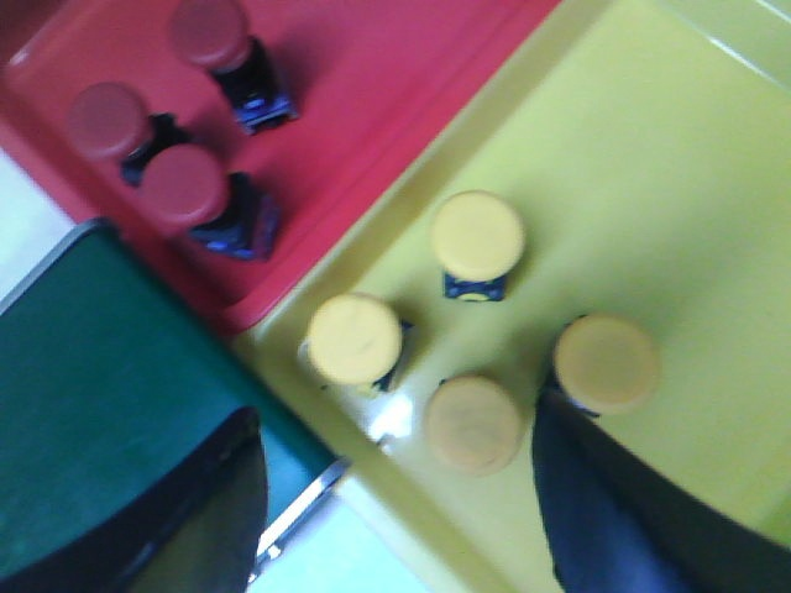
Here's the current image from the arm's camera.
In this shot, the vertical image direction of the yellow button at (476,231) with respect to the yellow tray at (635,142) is down.
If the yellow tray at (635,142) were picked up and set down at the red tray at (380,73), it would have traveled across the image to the left.
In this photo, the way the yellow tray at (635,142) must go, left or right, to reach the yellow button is left.
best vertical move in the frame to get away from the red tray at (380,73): down
